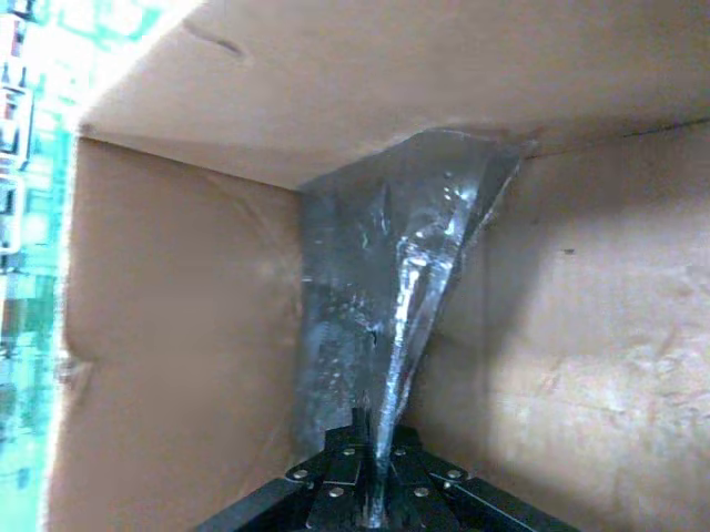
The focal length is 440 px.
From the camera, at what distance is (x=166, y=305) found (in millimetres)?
221

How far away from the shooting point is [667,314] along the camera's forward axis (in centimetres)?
16.6

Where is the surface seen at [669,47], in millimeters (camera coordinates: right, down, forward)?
(90, -62, 123)

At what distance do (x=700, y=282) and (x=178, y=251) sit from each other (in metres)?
0.230

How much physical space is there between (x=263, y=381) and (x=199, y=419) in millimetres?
44

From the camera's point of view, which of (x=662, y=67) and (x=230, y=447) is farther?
(x=230, y=447)

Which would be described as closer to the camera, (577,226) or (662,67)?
(662,67)

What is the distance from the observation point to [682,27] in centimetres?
11.4

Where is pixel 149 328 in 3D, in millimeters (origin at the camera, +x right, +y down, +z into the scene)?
(-100, 32, 214)

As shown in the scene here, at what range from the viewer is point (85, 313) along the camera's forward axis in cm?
19.4

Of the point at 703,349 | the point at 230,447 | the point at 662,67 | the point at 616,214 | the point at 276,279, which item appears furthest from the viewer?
the point at 276,279

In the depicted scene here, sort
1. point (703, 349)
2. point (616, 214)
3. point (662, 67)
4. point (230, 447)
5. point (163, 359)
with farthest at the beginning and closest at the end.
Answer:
point (230, 447), point (163, 359), point (616, 214), point (703, 349), point (662, 67)

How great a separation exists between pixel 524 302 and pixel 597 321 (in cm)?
3.3

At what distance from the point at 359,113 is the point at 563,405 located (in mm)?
150

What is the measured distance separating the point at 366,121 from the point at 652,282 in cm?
13.1

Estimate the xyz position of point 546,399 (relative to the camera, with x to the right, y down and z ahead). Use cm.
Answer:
(8.6, 6.0, 19.2)

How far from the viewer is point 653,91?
0.145m

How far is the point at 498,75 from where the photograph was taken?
141 millimetres

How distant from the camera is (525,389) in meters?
0.199

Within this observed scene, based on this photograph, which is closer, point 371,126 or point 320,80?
point 320,80

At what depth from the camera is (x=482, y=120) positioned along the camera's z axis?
17.3 centimetres

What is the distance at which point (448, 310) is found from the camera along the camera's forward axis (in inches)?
9.14

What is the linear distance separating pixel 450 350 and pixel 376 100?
133 millimetres
